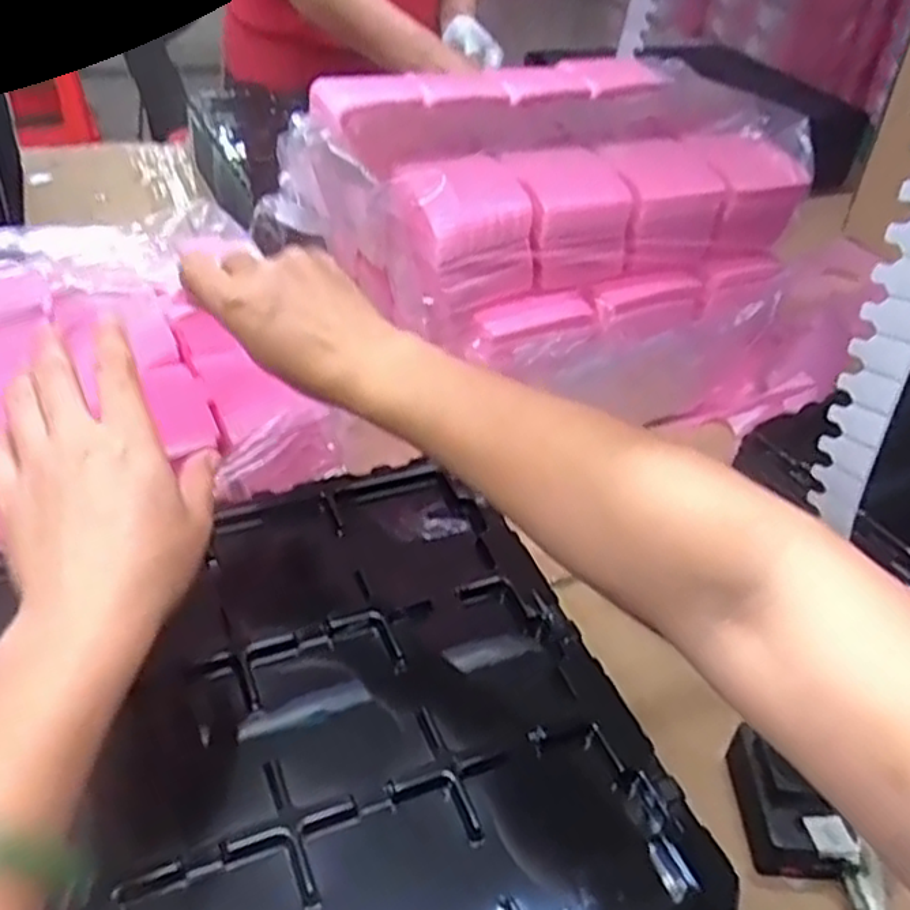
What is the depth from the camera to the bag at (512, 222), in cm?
73.1
